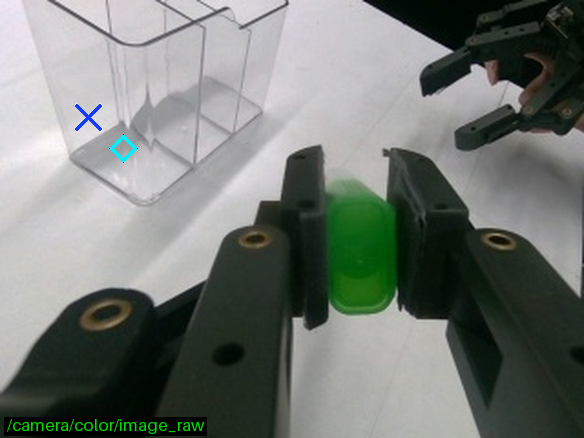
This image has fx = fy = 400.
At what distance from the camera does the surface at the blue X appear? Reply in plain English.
The distance from the camera to the surface at the blue X is 201 mm.

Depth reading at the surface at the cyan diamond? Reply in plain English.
The z-distance from the camera to the surface at the cyan diamond is 206 mm.

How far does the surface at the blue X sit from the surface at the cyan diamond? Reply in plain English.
The distance separating the surface at the cyan diamond and the surface at the blue X is roughly 21 mm.

